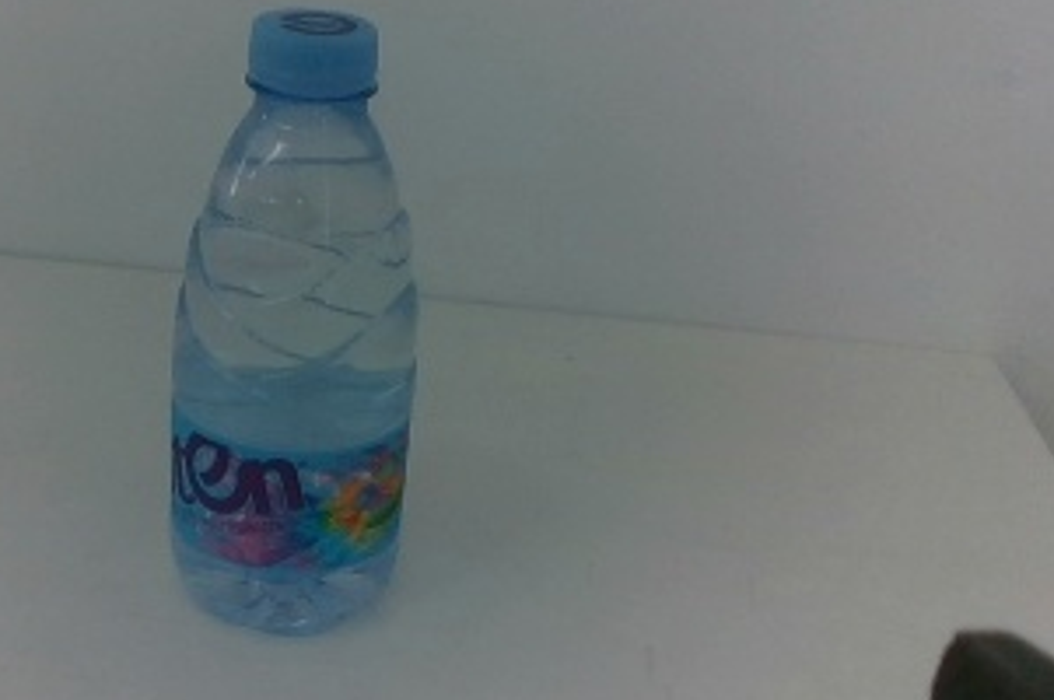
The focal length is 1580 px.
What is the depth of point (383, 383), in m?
0.41
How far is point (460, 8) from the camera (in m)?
0.62
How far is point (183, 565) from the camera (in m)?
0.44
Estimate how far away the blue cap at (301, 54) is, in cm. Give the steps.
Physical size ≈ 3.0 cm
Endpoints: (250, 54), (376, 54)
Size in pixels = 376 − 250 = 126 px
Distance from the camera = focal length × physical size / size in pixels = 1580 × 3.0 / 126 = 37.6 cm
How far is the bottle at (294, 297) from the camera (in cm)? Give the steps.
Physical size ≈ 16.7 cm
Endpoints: (294, 12), (294, 631)
Size in pixels = 631 − 12 = 619 px
Distance from the camera = focal length × physical size / size in pixels = 1580 × 16.7 / 619 = 42.6 cm
